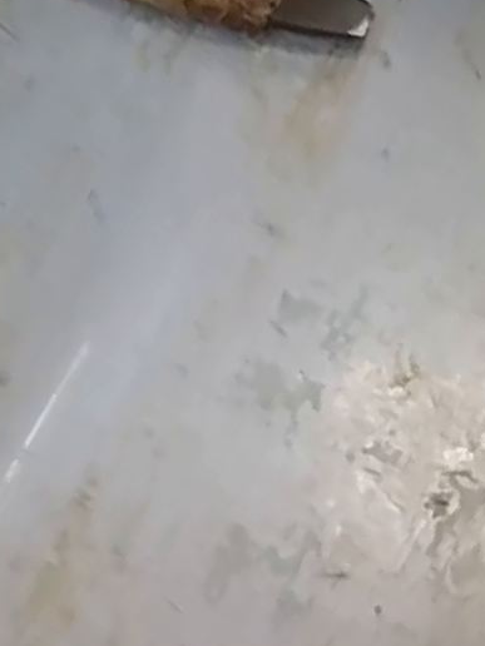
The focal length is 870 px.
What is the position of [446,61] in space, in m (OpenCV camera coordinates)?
(0.073, -0.092, 0.323)

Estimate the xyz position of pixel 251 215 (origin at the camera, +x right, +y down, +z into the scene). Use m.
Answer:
(0.003, -0.036, 0.305)

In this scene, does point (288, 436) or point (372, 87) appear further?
point (372, 87)

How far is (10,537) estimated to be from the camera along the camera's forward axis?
0.871 ft

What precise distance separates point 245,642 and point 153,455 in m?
0.066

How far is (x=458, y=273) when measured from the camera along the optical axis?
0.294 m

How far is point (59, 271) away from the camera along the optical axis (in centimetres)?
29.8

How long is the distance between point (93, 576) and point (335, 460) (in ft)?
0.277

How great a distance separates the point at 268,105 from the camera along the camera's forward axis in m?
0.318

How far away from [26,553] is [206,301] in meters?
0.101

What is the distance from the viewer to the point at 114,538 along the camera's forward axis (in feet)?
0.877

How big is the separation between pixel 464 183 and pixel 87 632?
19.5 centimetres

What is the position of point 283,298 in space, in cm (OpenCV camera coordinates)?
(1.4, -0.8, 29.3)

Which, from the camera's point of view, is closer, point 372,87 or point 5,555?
point 5,555

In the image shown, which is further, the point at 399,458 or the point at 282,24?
the point at 282,24

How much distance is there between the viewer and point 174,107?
0.320 metres

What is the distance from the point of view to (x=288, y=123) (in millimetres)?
316

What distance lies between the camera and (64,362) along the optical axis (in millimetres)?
286

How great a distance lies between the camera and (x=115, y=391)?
283 millimetres

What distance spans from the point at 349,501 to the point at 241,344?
0.063 metres
